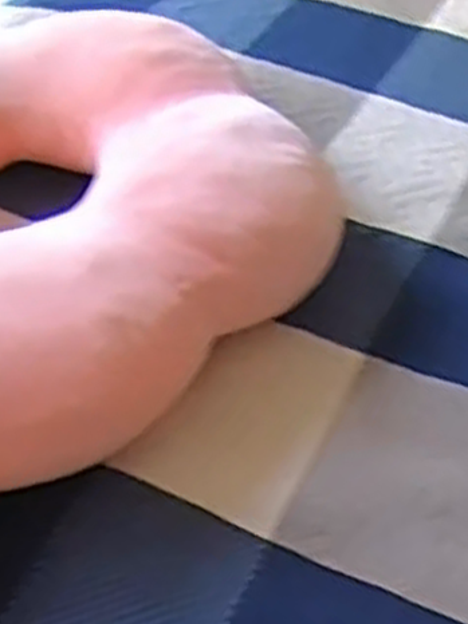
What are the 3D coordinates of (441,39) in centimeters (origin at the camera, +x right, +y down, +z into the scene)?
(23.3, -30.5, 117.1)

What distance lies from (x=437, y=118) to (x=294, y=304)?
0.325 meters

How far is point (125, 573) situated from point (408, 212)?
43.6 cm

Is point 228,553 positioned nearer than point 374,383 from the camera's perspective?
Yes

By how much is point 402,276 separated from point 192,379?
0.225 metres

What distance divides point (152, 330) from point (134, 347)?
18mm

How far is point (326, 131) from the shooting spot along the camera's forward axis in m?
1.029

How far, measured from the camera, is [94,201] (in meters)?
0.835

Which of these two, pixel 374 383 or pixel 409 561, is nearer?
pixel 409 561

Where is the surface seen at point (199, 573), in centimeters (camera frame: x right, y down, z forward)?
(-2.3, 17.3, 69.4)

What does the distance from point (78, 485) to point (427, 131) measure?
537 millimetres

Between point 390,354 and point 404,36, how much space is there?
47.5 cm

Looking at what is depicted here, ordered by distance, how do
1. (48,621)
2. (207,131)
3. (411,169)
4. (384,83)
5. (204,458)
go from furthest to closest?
(384,83), (411,169), (207,131), (204,458), (48,621)

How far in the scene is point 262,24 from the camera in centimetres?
117.5

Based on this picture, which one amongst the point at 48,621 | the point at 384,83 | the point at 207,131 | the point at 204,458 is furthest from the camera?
the point at 384,83

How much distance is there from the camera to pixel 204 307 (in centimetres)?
77.3

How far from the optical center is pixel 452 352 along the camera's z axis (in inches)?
32.81

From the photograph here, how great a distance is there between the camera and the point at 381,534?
717 millimetres

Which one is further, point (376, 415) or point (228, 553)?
point (376, 415)

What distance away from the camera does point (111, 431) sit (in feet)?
2.410

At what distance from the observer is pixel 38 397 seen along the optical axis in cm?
71.0

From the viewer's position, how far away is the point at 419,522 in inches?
28.37

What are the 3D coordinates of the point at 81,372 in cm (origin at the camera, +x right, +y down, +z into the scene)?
(-10.5, 4.2, 72.3)
